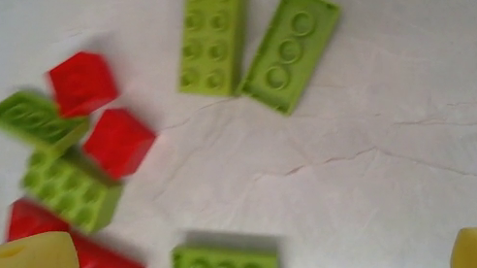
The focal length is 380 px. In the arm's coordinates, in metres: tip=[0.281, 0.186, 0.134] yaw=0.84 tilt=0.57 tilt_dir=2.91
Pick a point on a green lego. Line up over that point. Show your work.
Green lego: pixel (304, 19)
Where the gripper would land: (326, 176)
Offset right in the image ≈ -0.009 m
Offset up in the image ≈ 0.085 m
Image right, in the arm's axes = (cos(yaw), sin(yaw)) = (cos(0.84), sin(0.84)) = (0.667, 0.745)
Image up, in the arm's axes = (-sin(yaw), cos(yaw)) = (-0.745, 0.667)
Move = offset right × image right + offset up × image up = -0.009 × (0.667, 0.745) + 0.085 × (-0.745, 0.667) = (-0.069, 0.050) m
Goal = tip + move = (0.281, 0.186) + (-0.069, 0.050) = (0.212, 0.236) m
Length of the move = √((-0.069)² + 0.050²) = 0.085 m
Already lined up (within 0.02 m)? 0.085 ≥ 0.02, so no
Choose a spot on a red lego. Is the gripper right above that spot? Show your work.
Red lego: pixel (82, 83)
Where the gripper would land: (326, 176)
Offset right in the image ≈ -0.144 m
Offset up in the image ≈ 0.056 m
Image right, in the arm's axes = (cos(yaw), sin(yaw)) = (cos(0.84), sin(0.84)) = (0.667, 0.745)
Image up, in the arm's axes = (-sin(yaw), cos(yaw)) = (-0.745, 0.667)
Move = offset right × image right + offset up × image up = -0.144 × (0.667, 0.745) + 0.056 × (-0.745, 0.667) = (-0.138, -0.070) m
Goal = tip + move = (0.281, 0.186) + (-0.138, -0.070) = (0.143, 0.116) m
Length of the move = √((-0.138)² + (-0.070)²) = 0.155 m
Lined up (within 0.02 m)? 0.155 ≥ 0.02, so no
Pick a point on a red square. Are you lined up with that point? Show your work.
Red square: pixel (31, 220)
Where the gripper would land: (326, 176)
Offset right in the image ≈ -0.196 m
Offset up in the image ≈ -0.035 m
Image right, in the arm's axes = (cos(yaw), sin(yaw)) = (cos(0.84), sin(0.84)) = (0.667, 0.745)
Image up, in the arm's axes = (-sin(yaw), cos(yaw)) = (-0.745, 0.667)
Move = offset right × image right + offset up × image up = -0.196 × (0.667, 0.745) + (-0.035) × (-0.745, 0.667) = (-0.105, -0.169) m
Goal = tip + move = (0.281, 0.186) + (-0.105, -0.169) = (0.176, 0.017) m
Length of the move = √((-0.105)² + (-0.169)²) = 0.199 m
Lined up (within 0.02 m)? 0.199 ≥ 0.02, so no
